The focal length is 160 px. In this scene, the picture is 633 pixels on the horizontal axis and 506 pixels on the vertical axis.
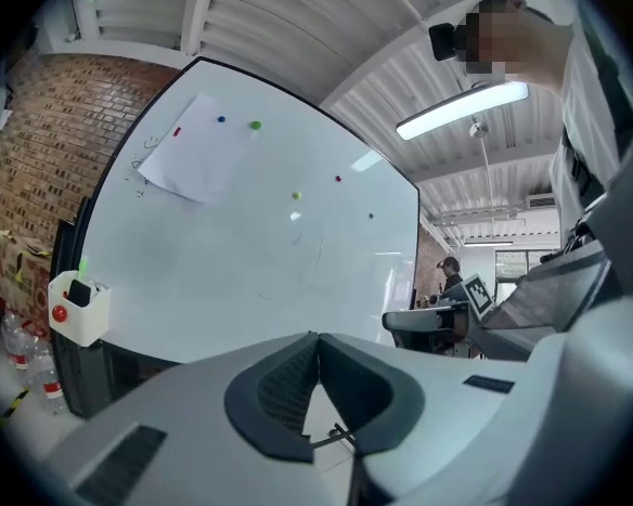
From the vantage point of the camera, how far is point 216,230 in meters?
0.375

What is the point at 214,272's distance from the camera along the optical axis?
1.213 ft

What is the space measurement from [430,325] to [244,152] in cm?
57.8

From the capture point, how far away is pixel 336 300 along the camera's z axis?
21.67 inches

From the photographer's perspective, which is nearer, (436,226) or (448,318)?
(448,318)

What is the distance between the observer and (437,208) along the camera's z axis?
336.8 cm

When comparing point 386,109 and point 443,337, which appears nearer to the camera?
point 443,337

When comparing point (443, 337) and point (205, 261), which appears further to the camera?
point (205, 261)

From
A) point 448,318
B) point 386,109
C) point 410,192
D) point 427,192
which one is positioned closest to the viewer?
point 448,318

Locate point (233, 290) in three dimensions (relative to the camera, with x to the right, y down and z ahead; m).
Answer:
(-0.213, 0.099, 0.392)

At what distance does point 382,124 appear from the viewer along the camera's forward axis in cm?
168.6

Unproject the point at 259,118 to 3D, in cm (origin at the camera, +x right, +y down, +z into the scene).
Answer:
(-18.7, -43.4, 42.2)

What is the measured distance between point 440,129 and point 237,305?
276.5 cm

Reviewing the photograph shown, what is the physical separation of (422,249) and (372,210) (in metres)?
3.522

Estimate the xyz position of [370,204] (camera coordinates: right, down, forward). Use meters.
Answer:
(0.227, -0.207, 0.655)

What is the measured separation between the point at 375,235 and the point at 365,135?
207.7cm

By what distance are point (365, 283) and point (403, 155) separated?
2571 mm

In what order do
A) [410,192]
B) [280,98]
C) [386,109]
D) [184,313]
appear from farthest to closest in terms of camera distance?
1. [386,109]
2. [410,192]
3. [280,98]
4. [184,313]

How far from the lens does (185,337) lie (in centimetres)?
32.1

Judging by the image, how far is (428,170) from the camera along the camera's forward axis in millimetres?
2299

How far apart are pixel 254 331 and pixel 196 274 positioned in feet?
0.691

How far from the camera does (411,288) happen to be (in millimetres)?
809

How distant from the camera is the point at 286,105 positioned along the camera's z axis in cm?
46.9
